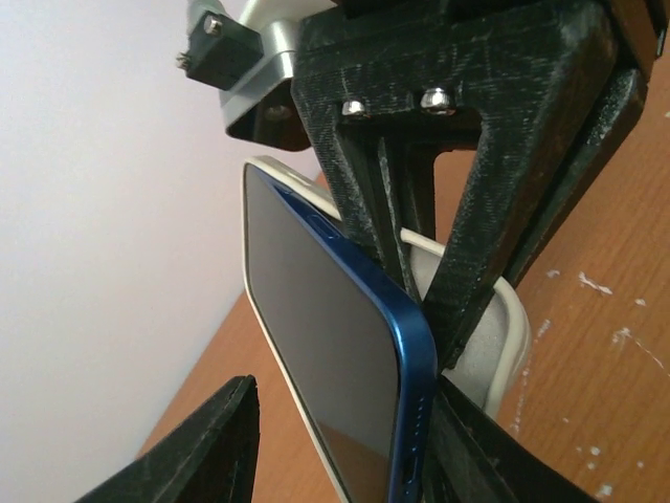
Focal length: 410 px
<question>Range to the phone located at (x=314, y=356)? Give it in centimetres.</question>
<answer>About 12.5 cm.</answer>
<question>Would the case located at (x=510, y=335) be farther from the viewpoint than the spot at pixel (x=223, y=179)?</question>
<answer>No.</answer>
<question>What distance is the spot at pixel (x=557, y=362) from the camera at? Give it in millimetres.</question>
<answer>It's roughly 212 mm from the lens.</answer>
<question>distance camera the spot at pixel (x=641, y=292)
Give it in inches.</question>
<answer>Approximately 7.8 in.</answer>
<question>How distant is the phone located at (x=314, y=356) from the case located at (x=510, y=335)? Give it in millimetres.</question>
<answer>Straight line: 60 mm.</answer>
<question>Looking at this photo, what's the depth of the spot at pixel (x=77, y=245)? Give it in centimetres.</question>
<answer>It's 50.8 cm away.</answer>
